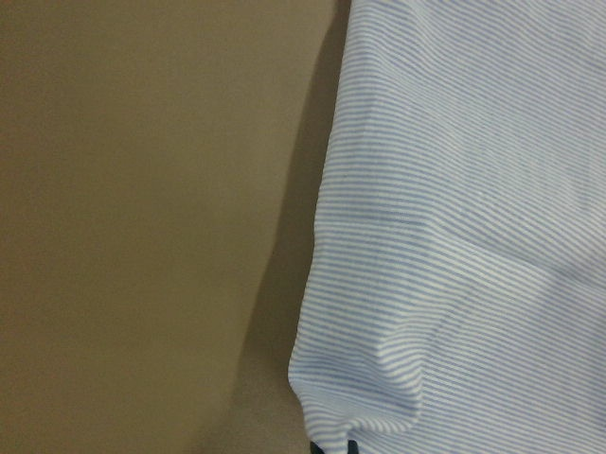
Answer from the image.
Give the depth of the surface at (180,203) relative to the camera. Approx. 18.9 centimetres.
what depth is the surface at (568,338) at Approx. 21.1 centimetres.
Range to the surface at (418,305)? Approx. 17.2 centimetres.
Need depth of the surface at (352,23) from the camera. Approx. 19.0 centimetres.
